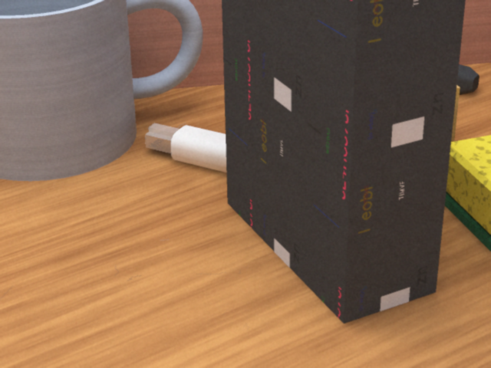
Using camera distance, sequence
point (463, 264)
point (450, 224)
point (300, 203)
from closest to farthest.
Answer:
point (300, 203), point (463, 264), point (450, 224)

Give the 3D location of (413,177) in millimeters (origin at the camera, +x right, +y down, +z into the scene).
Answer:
(55, -2, 319)

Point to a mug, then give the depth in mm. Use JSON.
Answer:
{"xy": [77, 83], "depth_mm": 411}

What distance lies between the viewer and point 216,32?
1.637ft

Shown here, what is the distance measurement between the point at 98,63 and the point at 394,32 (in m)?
0.166

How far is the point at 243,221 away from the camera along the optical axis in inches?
15.56

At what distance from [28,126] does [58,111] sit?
0.015 metres

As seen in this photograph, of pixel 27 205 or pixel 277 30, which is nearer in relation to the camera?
pixel 277 30

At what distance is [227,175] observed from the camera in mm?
398

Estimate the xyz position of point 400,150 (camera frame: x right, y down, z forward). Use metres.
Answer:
(0.050, -0.011, 0.311)

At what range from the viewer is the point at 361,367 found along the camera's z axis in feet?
1.036

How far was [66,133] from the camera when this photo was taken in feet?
1.375

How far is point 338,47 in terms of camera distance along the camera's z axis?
0.961ft

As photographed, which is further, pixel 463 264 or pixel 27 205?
pixel 27 205

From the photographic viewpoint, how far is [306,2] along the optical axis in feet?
0.998

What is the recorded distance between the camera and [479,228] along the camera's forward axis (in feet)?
1.239

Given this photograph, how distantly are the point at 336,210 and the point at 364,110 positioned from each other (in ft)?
0.130

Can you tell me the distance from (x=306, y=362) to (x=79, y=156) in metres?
0.159
